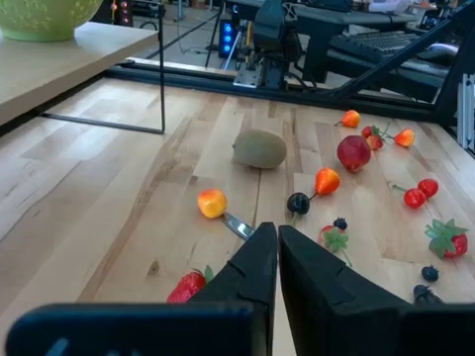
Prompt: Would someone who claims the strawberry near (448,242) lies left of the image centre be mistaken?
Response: yes

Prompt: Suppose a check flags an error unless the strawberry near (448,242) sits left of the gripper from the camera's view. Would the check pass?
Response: no

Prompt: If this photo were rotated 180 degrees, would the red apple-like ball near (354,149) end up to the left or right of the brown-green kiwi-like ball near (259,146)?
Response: left

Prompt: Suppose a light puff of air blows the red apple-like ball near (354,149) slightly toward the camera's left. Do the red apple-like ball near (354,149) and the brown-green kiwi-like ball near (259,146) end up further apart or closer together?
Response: closer together

